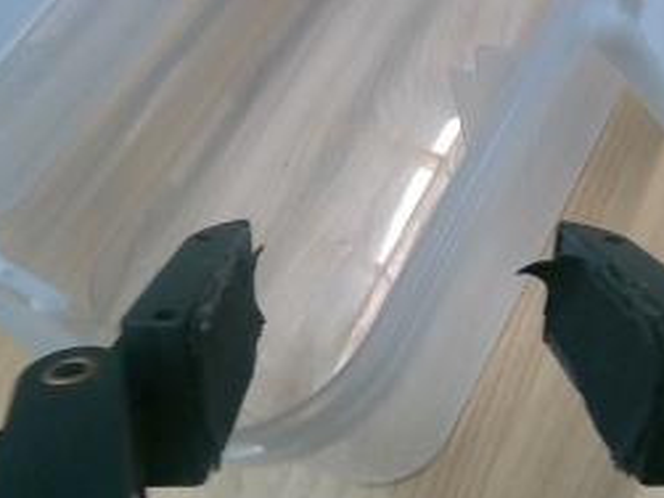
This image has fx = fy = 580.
From the surface at column 533, row 350 to the surface at column 99, row 162 it is 22.6 cm.
The Euclidean distance from the surface at column 205, row 284 to the surface at column 443, row 176 measures 15.8 cm.
The camera is separated from the surface at column 533, row 350 by 18.4 cm.
The surface at column 609, row 22 lies at roughly 13.0 cm from the camera.
